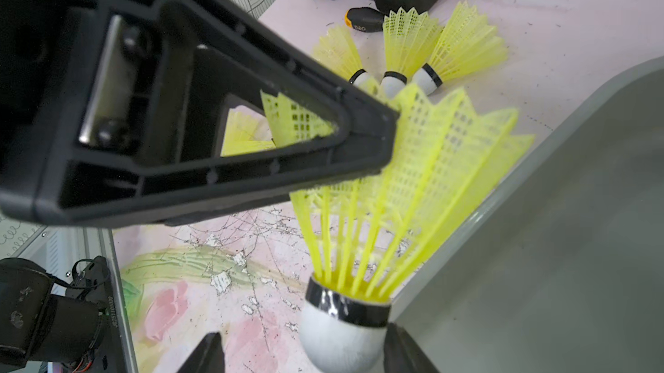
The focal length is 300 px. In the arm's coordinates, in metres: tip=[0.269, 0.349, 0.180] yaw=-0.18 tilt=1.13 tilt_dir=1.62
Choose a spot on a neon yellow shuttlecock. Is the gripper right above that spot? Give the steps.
Neon yellow shuttlecock: at (469, 49)
Where the gripper would land: (302, 347)
Gap right in the image: about 0.110 m
Gap up in the image: about 0.230 m
Image right, in the arm's axes = (cos(yaw), sin(yaw)) = (cos(-0.18), sin(-0.18)) = (0.984, -0.179)
Image up, in the arm's axes = (-sin(yaw), cos(yaw)) = (0.179, 0.984)
Move = gap right * image right + gap up * image up = 0.110 * (0.984, -0.179) + 0.230 * (0.179, 0.984) = (0.149, 0.207) m
Goal = tip + move = (0.269, 0.349) + (0.149, 0.207) = (0.418, 0.556) m
Length of the move = sqrt(0.149^2 + 0.207^2) = 0.255 m
Lined up (within 0.02 m)? 0.255 >= 0.02, so no
